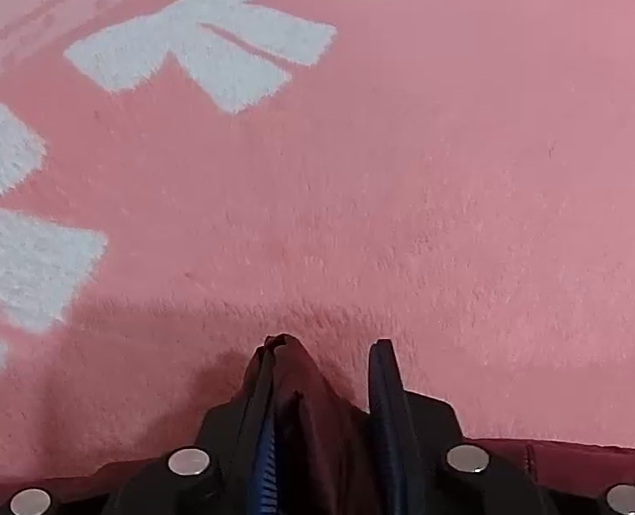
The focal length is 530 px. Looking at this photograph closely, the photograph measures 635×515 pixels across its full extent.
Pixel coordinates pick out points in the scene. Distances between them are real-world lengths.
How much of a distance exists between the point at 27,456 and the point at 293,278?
0.296ft

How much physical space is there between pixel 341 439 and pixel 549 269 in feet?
0.325

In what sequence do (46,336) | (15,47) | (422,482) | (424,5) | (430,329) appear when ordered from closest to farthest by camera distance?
(422,482) < (46,336) < (430,329) < (15,47) < (424,5)

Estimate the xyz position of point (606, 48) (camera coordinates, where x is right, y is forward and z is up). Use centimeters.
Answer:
(16.6, 25.5, 11.8)

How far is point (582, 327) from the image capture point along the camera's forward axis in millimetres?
159

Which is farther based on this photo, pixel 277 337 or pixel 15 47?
pixel 15 47

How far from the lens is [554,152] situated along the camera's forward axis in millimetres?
207

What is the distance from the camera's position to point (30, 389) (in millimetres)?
122

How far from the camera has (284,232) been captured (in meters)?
0.165

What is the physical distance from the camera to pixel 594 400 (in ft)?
0.471

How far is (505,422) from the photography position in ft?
0.451

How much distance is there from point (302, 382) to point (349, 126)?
109mm

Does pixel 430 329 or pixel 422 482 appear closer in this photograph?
pixel 422 482

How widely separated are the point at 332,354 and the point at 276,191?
5.9cm

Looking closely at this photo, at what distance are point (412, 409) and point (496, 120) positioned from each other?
0.157 meters

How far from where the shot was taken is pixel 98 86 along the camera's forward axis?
7.44 inches

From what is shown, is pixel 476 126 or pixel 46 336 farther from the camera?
pixel 476 126

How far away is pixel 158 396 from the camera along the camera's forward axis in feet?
0.421

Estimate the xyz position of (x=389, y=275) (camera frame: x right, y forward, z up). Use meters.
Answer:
(0.022, 0.162, -0.005)

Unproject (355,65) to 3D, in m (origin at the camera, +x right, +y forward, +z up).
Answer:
(0.016, 0.220, 0.083)

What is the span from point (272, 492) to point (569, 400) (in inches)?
4.05

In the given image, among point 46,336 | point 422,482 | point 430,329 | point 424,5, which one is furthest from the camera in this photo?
point 424,5

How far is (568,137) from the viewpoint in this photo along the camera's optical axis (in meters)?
0.214
